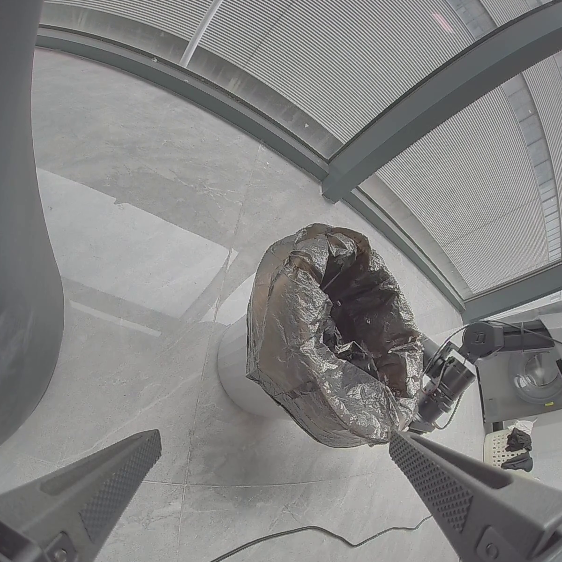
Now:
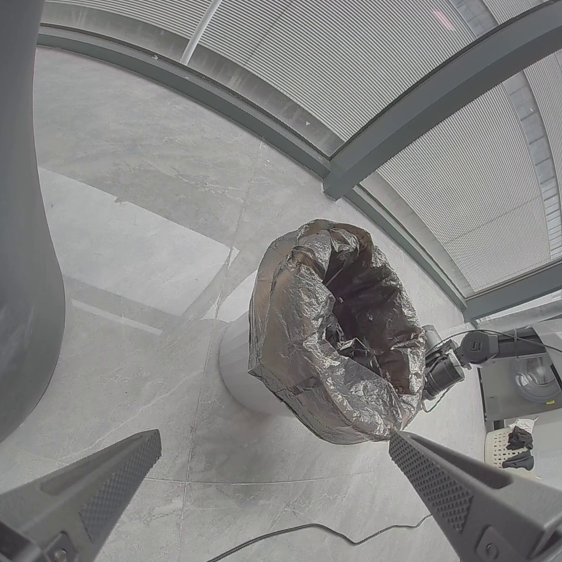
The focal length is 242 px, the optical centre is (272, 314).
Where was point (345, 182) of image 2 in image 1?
[343, 184]
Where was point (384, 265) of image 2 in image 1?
[381, 268]
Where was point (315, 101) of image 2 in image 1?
[313, 104]
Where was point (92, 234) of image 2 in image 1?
[91, 237]
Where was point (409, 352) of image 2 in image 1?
[406, 355]
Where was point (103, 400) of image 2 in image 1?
[102, 402]
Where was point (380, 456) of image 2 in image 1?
[379, 458]
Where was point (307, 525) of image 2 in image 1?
[305, 528]
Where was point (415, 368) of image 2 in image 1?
[412, 371]
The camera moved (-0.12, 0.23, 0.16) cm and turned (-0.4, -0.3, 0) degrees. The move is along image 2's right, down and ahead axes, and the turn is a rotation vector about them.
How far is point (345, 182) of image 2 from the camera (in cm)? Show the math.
Same point in image 1: (343, 184)
Lens distortion: too large to triangulate
Estimated depth: about 75.7 cm
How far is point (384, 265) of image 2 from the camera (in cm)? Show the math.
Same point in image 1: (381, 268)
Lens distortion: too large to triangulate
Estimated depth: about 31.0 cm
